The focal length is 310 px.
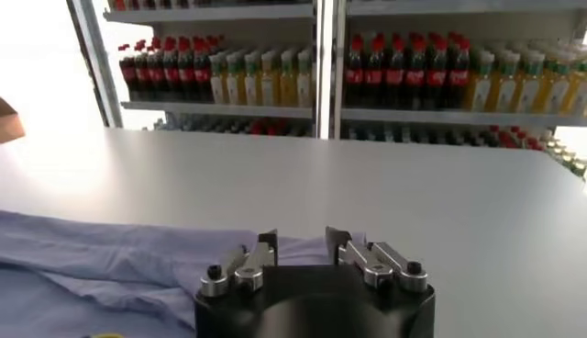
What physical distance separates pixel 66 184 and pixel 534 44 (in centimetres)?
146.3

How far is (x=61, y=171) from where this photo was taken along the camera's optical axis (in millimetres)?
580

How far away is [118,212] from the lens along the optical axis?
45.0 cm

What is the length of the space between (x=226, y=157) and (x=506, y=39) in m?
1.269

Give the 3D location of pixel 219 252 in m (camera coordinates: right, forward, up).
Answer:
(-0.092, 0.364, -0.095)

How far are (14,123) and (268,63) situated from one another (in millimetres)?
2188

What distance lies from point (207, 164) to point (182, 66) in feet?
2.703

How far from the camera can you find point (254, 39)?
1422mm

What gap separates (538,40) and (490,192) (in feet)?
3.513

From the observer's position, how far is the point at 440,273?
0.333 metres

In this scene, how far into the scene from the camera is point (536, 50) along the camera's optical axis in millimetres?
1047

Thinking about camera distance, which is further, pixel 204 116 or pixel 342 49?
pixel 204 116

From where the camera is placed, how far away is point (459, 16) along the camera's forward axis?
1214mm

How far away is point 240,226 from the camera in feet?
1.345

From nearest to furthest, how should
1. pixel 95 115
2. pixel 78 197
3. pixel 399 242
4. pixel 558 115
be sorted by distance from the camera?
pixel 399 242 → pixel 78 197 → pixel 558 115 → pixel 95 115

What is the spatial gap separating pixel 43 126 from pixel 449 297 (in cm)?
305.9

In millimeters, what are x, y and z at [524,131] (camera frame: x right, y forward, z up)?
(871, 1156, 156)

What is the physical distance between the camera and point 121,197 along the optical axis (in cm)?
49.0

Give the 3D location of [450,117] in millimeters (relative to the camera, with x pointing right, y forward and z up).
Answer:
(538, 1058, 194)

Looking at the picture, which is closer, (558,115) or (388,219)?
(388,219)

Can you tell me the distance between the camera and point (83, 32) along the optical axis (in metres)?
1.188

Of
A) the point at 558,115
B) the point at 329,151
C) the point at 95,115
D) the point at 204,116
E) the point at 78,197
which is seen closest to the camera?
the point at 78,197

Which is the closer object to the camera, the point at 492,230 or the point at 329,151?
the point at 492,230
